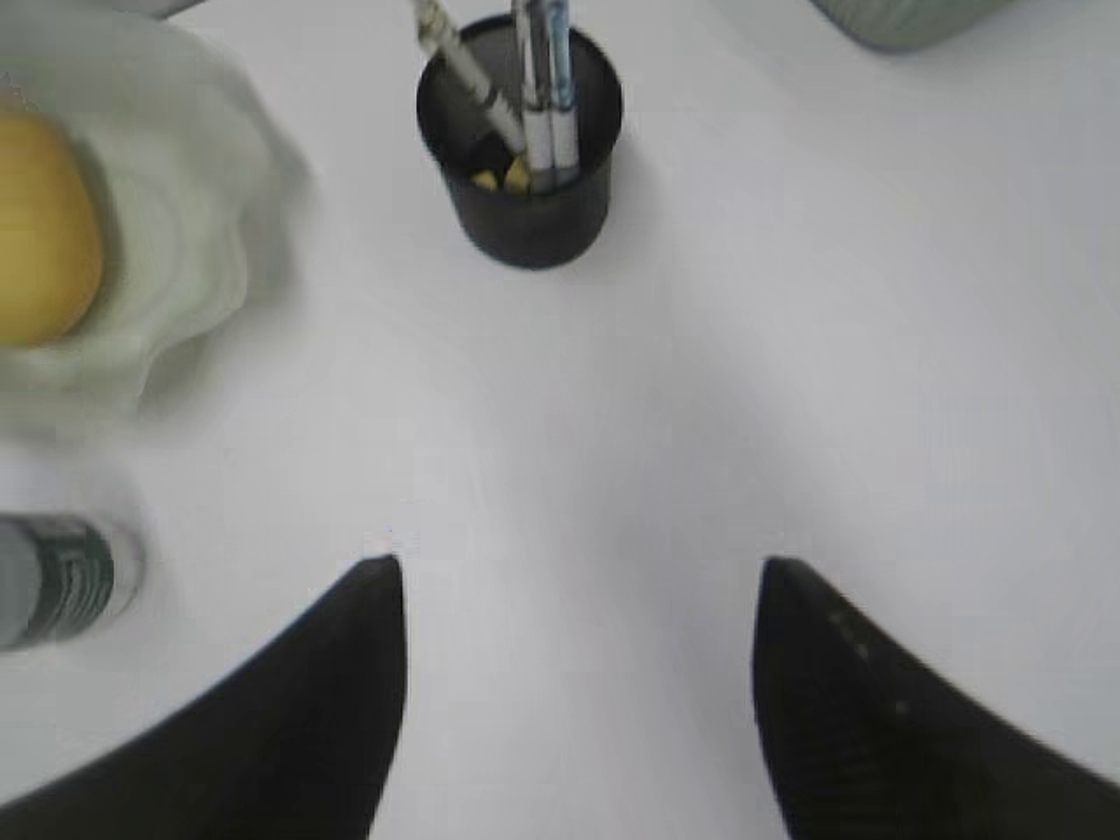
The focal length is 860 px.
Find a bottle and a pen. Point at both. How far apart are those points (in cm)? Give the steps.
Bottle: pixel (72, 569), depth ≈ 35.4 cm
Pen: pixel (438, 34), depth ≈ 32.5 cm
Gap in the image plane ≈ 25.7 cm
Depth gap = 35.4 - 32.5 = 2.9 cm
Total distance = √(gap in the image plane² + depth gap²) = √(25.7² + 2.9²) = 25.9 cm
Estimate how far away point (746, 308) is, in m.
0.426
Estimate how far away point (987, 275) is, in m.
0.427
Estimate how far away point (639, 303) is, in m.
0.427
